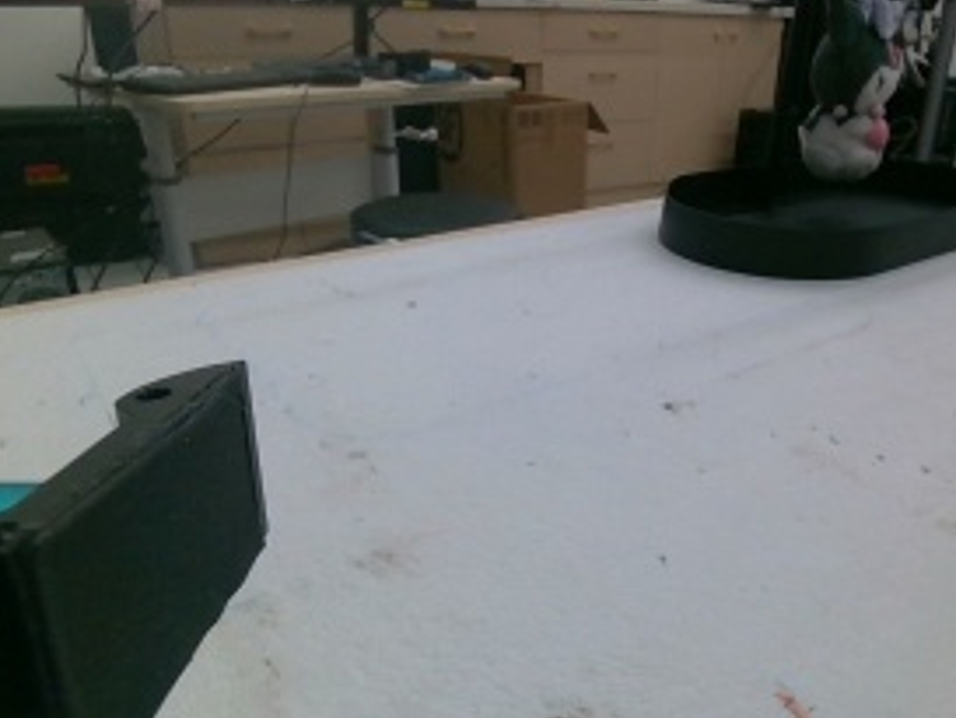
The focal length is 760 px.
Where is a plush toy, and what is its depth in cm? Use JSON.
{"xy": [859, 57], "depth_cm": 50.8}
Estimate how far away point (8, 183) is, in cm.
214.0
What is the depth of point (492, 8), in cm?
258.5
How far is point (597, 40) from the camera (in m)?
2.864
